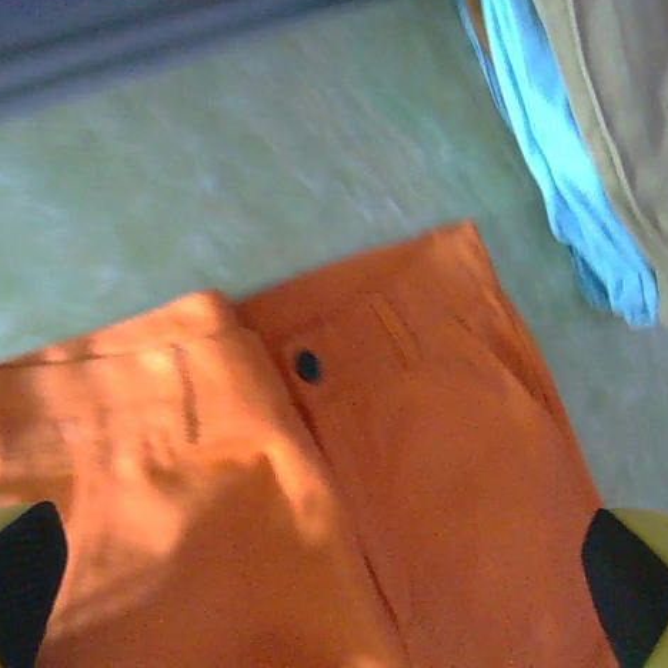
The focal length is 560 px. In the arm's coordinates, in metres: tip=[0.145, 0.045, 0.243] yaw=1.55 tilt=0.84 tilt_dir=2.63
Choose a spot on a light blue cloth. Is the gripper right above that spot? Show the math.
Light blue cloth: at (618, 281)
Spot straight below the gripper: (128, 460)
Offset right in the image ≈ 0.352 m
Offset up in the image ≈ 0.137 m
Image right, in the arm's axes = (cos(yaw), sin(yaw)) = (cos(1.55), sin(1.55)) = (0.021, 1.000)
Image up, in the arm's axes = (-sin(yaw), cos(yaw)) = (-1.000, 0.021)
Move = offset right · image right + offset up · image up = 0.352 · (0.021, 1.000) + 0.137 · (-1.000, 0.021) = (-0.130, 0.355) m
Target = tip + move = (0.145, 0.045) + (-0.130, 0.355) = (0.015, 0.400) m
Length of the move = √((-0.130)² + 0.355²) = 0.378 m
Lined up (within 0.02 m)? 0.378 ≥ 0.02, so no
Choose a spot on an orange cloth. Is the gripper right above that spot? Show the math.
Orange cloth: at (386, 510)
Spot straight below the gripper: (128, 460)
Offset right in the image ≈ 0.158 m
Offset up in the image ≈ -0.030 m
Image right, in the arm's axes = (cos(yaw), sin(yaw)) = (cos(1.55), sin(1.55)) = (0.021, 1.000)
Image up, in the arm's axes = (-sin(yaw), cos(yaw)) = (-1.000, 0.021)
Move = offset right · image right + offset up · image up = 0.158 · (0.021, 1.000) + (-0.030) · (-1.000, 0.021) = (0.033, 0.157) m
Target = tip + move = (0.145, 0.045) + (0.033, 0.157) = (0.178, 0.202) m
Length of the move = √(0.033² + 0.157²) = 0.160 m
Lined up (within 0.02 m)? 0.160 ≥ 0.02, so no
